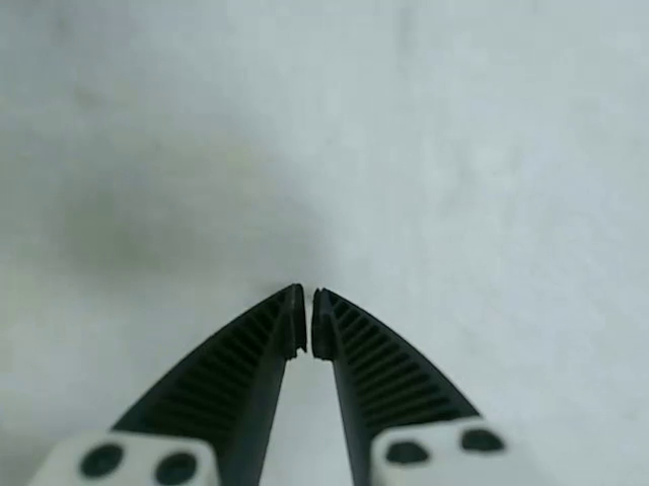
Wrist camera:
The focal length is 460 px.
Please tell me the depth of pixel [198, 249] as seen from the camera.
0.130 metres.
Please tell me the depth of pixel [615, 210] as seen from the camera.
0.121 metres.
Please tell me the depth of pixel [101, 318] as seen from the camera.
0.143 metres.
